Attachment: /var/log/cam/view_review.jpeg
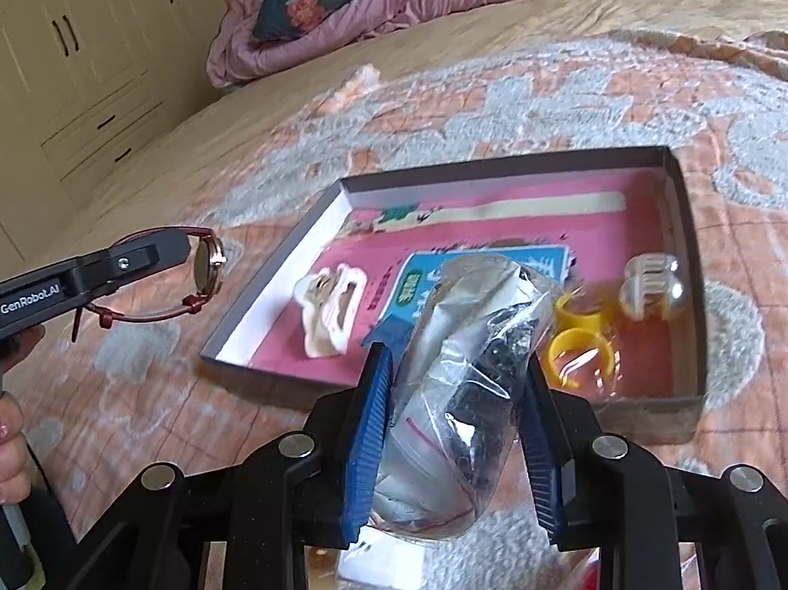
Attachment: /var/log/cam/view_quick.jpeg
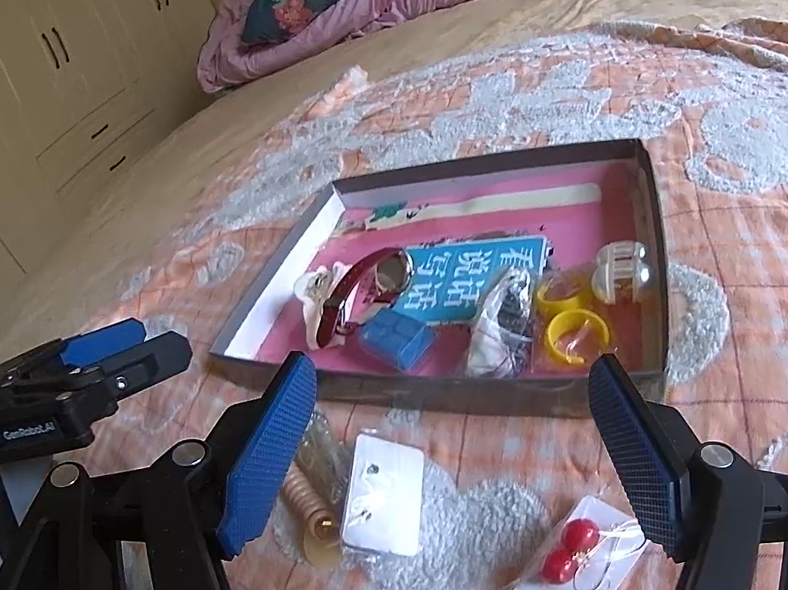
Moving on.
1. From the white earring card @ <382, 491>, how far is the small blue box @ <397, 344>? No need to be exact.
Somewhere around 4 inches.
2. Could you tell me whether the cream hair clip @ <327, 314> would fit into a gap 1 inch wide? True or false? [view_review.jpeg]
false
